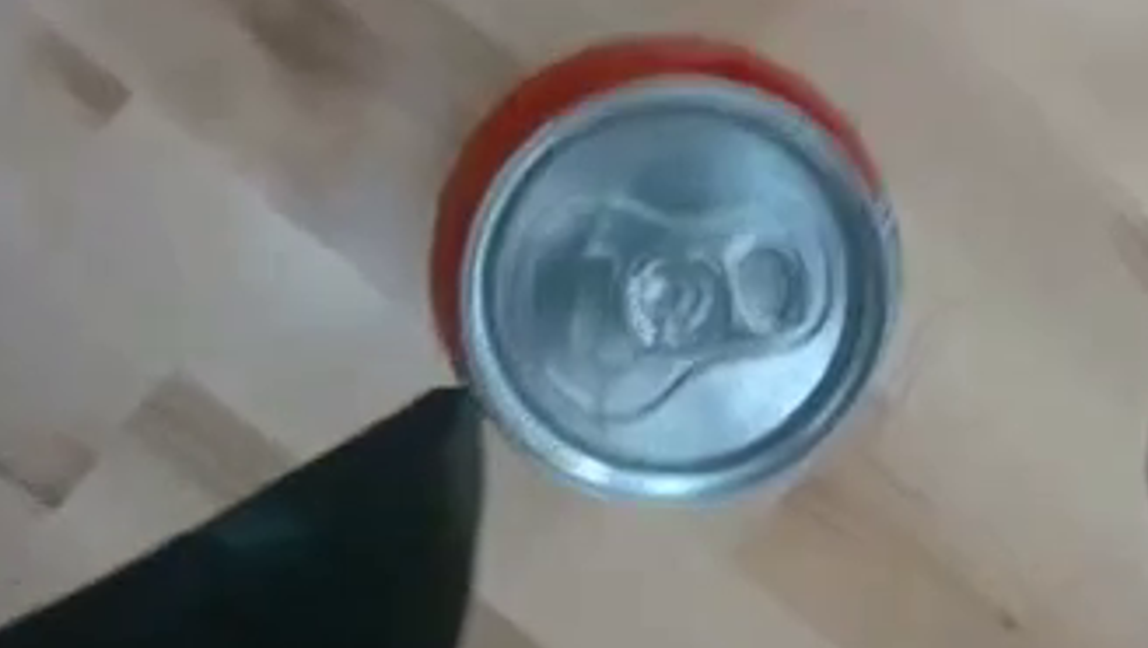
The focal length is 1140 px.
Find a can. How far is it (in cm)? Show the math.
Position in the image: (666, 225)
Edges: (432, 267), (897, 267)
Apparent size = 897 − 432 = 465 px
Physical size ≈ 5.9 cm
Distance = focal length × physical size ÷ apparent size = 1140 × 5.9 ÷ 465 = 14.5 cm
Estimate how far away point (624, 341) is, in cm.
14.1
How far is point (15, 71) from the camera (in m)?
0.241
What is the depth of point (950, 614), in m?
0.287
